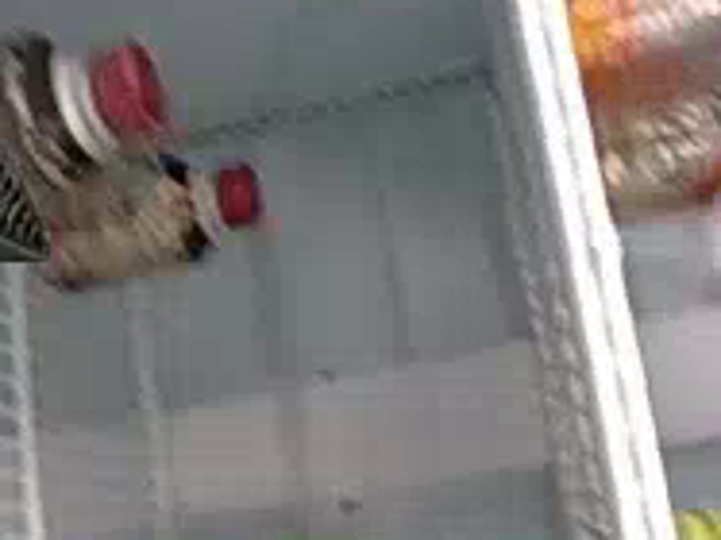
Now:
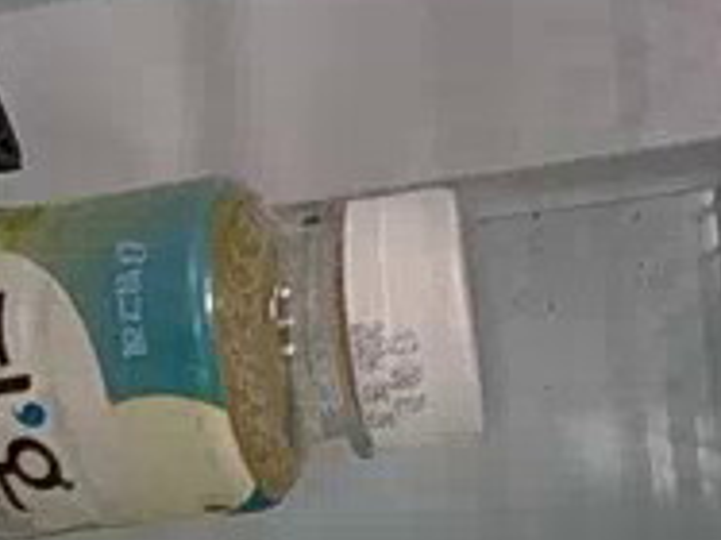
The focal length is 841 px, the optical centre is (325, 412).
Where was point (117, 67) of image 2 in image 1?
[246, 432]
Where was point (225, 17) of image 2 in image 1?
[299, 409]
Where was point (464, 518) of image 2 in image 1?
out of view
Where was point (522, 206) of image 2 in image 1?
[447, 496]
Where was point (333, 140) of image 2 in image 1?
[353, 467]
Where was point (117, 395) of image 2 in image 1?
out of view
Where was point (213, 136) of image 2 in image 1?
[295, 466]
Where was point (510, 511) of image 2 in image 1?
out of view
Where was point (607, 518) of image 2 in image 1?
out of view
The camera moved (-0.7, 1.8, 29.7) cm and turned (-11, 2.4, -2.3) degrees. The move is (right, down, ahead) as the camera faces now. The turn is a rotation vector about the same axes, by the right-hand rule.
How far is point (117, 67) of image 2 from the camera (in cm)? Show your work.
Same point in image 1: (246, 432)
Lens distortion: small
Without the rotation = (246, 432) rotated by (11, -2.4, 2.3) degrees = (211, 265)
Disparity in y = 265 - 67 = 198 px
Pixels from centre = 265 - 412 = -147 px
Depth = (focal length · move down - pixels from centre · move ahead) / disparity = (841 · 1.8 - (-147) · 29.7) / 198 = (1513.8 - (-4365.9)) / 198 = 5879.7 / 198 = 29.7 cm
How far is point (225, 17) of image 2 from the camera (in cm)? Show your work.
Same point in image 1: (299, 409)
Lens distortion: small
Without the rotation = (299, 409) rotated by (11, -2.4, 2.3) degrees = (266, 243)
Disparity in y = 243 - 17 = 226 px
Pixels from centre = 243 - 412 = -169 px
Depth = (focal length · move down - pixels from centre · move ahead) / disparity = (841 · 1.8 - (-169) · 29.7) / 226 = (1513.8 - (-5019.3)) / 226 = 6533.1 / 226 = 28.9 cm
